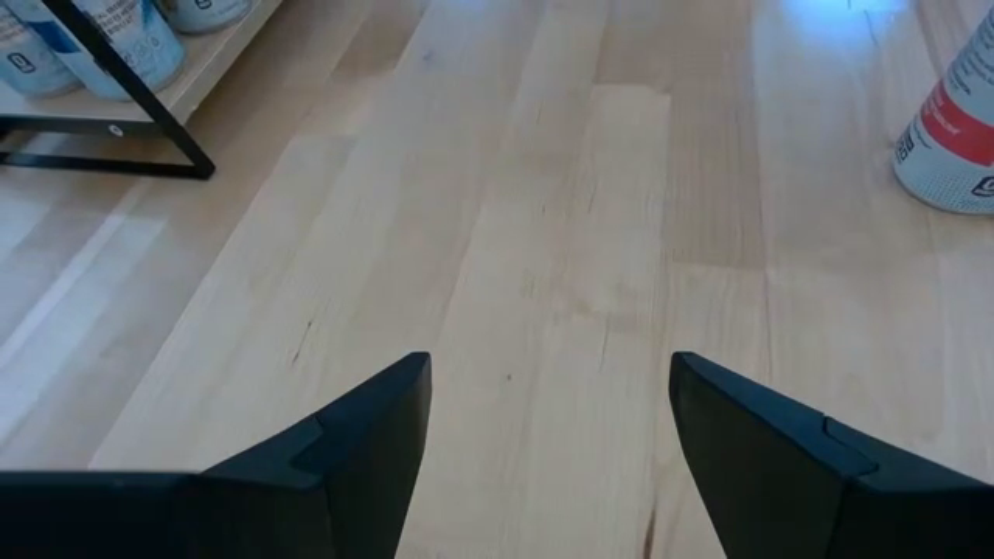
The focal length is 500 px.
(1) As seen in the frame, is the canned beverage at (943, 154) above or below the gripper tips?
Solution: above
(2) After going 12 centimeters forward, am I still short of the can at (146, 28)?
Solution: yes
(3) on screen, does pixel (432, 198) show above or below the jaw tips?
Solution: above
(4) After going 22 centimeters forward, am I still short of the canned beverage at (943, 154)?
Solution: no
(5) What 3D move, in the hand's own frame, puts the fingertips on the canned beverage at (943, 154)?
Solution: right by 17.8 centimeters, up by 3.5 centimeters, forward by 12.3 centimeters
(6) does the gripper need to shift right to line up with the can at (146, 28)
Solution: no
